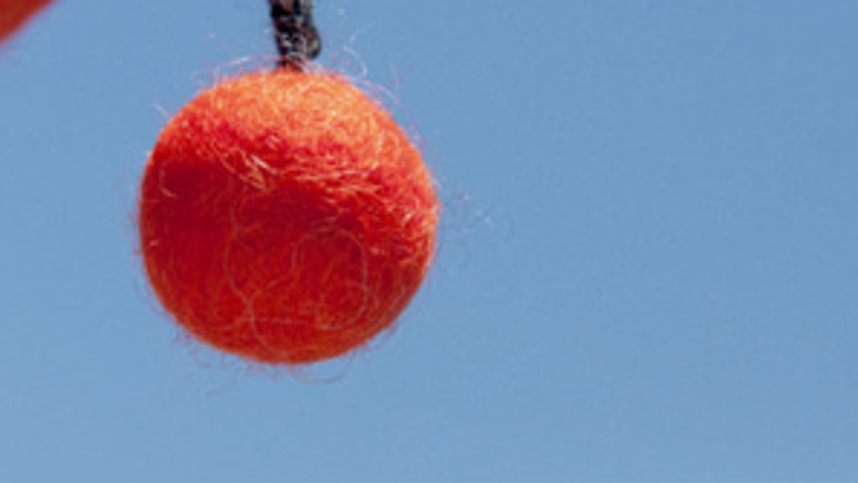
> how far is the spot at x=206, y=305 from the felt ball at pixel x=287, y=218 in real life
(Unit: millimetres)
About 9mm.
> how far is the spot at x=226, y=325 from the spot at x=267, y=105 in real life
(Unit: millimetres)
About 15mm.
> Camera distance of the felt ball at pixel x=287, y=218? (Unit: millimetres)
Depth: 139mm.
